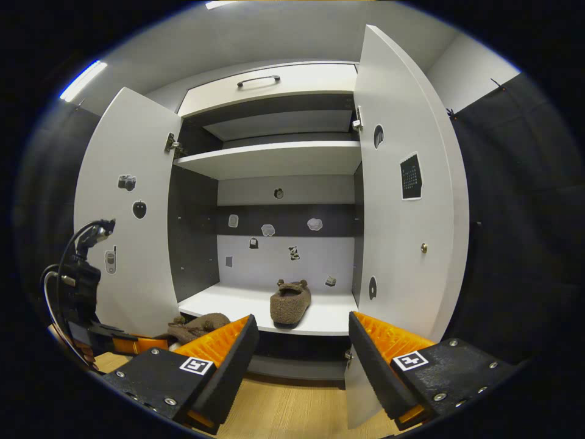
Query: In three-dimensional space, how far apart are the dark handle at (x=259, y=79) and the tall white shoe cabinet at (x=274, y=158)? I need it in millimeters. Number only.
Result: 303
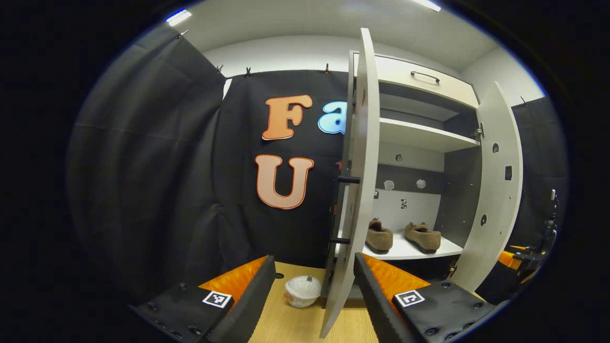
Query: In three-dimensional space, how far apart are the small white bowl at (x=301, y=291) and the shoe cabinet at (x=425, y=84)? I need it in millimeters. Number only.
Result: 986
